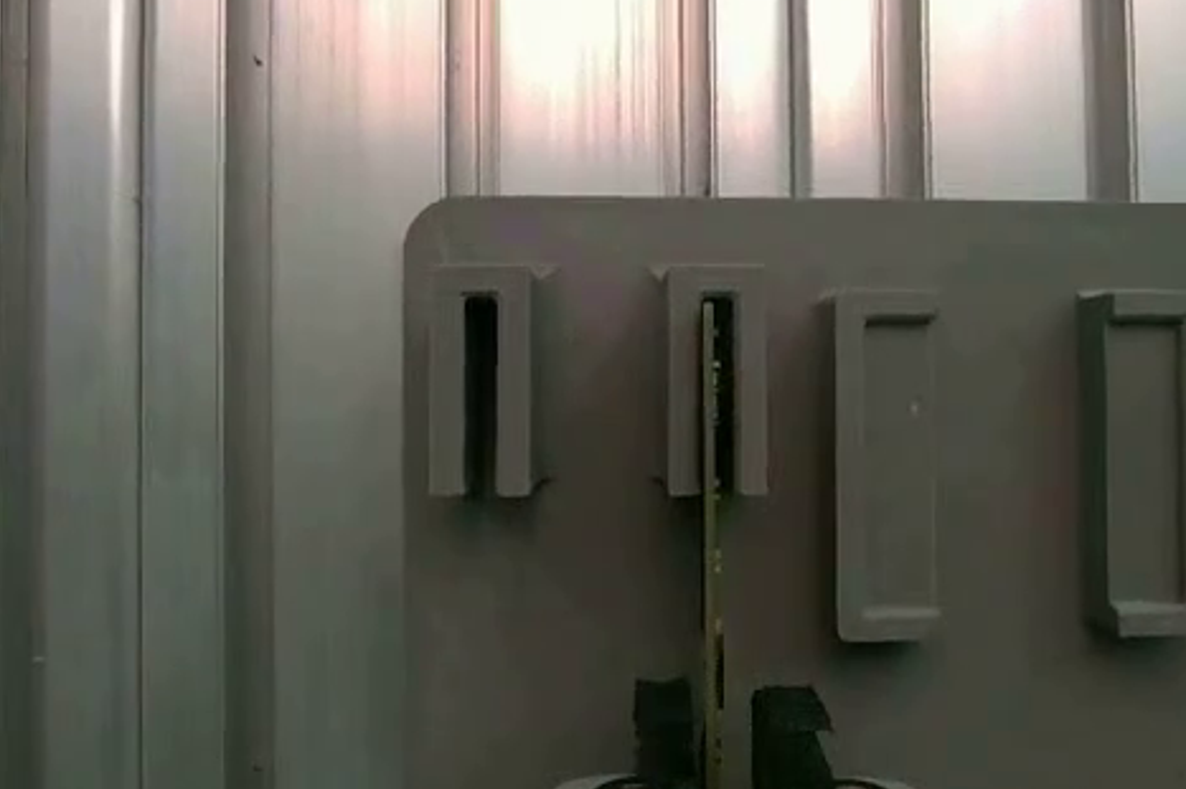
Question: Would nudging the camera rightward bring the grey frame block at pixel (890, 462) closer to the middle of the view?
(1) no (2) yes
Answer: (2)

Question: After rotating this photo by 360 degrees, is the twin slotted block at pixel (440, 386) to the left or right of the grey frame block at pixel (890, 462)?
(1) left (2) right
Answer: (1)

